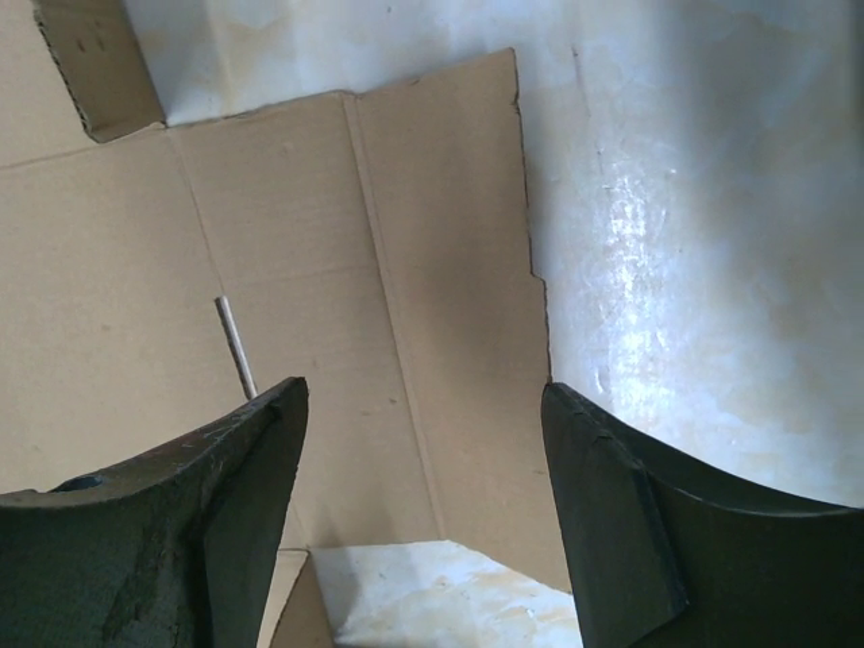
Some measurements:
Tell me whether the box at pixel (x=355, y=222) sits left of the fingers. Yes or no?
yes
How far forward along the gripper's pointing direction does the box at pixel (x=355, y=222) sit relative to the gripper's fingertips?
About 0.066 meters.
